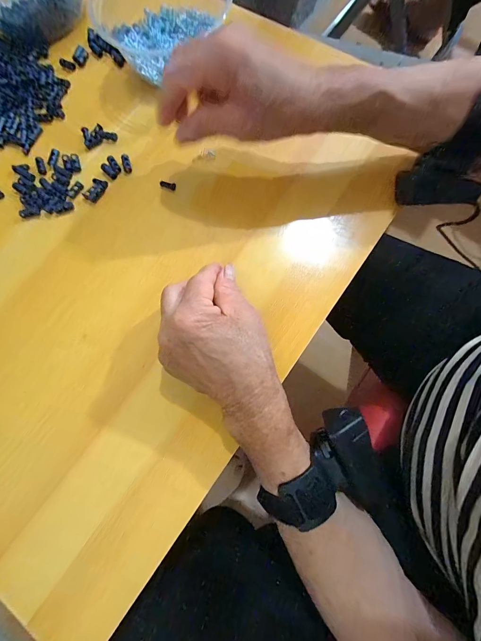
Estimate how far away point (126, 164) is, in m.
0.312
